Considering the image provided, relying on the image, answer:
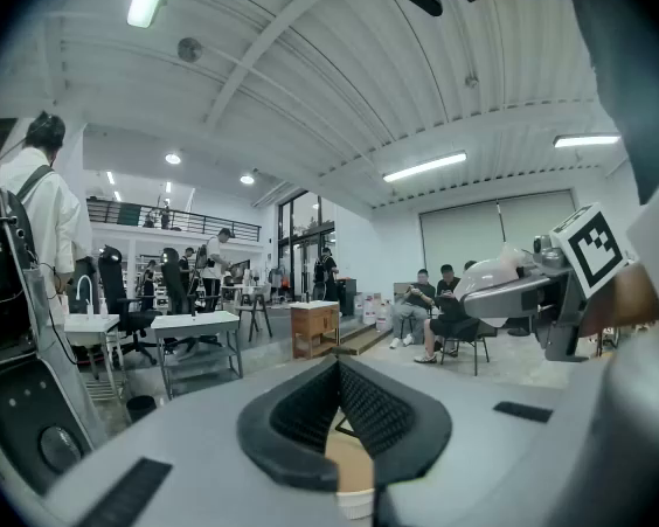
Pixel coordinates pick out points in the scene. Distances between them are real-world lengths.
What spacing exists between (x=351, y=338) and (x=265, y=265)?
589.3cm

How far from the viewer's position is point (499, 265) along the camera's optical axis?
0.14 metres

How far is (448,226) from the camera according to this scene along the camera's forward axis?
10.979ft

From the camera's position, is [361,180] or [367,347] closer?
[367,347]

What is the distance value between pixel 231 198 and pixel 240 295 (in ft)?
20.85

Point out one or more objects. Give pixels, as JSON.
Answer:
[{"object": "container", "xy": [487, 274]}]

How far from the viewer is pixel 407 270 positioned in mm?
3799

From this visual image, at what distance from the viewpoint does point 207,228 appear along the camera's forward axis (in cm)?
635.6

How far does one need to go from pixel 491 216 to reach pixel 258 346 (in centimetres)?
470.8

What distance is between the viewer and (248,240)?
7437 mm

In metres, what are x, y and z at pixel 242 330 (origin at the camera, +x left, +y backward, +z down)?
(1.424, -2.627, 1.086)

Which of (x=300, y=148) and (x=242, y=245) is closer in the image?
(x=300, y=148)

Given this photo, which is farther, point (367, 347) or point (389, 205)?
point (389, 205)

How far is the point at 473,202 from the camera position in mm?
2942

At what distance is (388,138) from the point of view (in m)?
1.98

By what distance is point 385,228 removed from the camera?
416.9 cm

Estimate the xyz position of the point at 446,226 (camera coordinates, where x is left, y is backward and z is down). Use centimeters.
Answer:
(-256.0, -336.2, -82.3)

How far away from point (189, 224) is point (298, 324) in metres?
6.62
